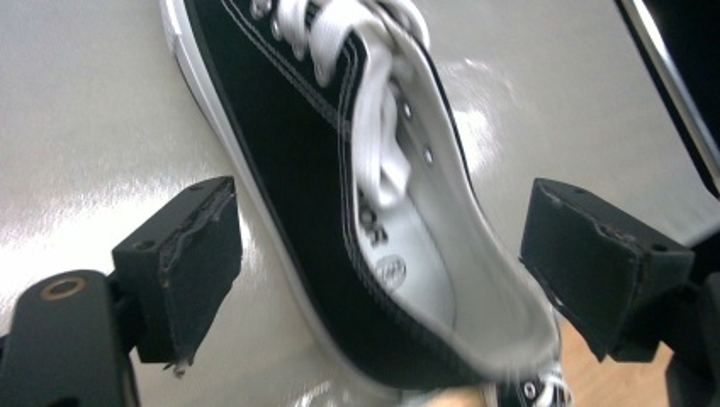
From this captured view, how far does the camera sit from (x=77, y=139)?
0.296 m

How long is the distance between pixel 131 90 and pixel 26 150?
3.52 inches

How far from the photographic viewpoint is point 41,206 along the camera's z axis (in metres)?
0.279

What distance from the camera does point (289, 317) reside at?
0.332 metres

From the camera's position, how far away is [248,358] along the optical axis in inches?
12.33

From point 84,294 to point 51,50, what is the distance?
0.348 metres

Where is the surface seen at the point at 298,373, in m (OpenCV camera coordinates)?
(-0.055, 0.150, 0.323)

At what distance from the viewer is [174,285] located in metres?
0.071

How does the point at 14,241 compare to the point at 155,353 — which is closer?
the point at 155,353

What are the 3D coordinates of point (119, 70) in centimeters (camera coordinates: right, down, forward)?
(-20.8, -11.6, 31.6)

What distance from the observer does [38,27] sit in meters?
0.303

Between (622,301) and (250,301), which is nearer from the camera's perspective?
(622,301)

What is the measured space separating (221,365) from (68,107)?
0.246 m

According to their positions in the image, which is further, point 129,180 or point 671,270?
point 129,180

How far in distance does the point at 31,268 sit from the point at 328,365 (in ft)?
0.796

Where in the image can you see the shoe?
[374, 211]

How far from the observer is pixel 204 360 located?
303 millimetres

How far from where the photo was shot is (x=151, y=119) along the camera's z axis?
1.035 feet
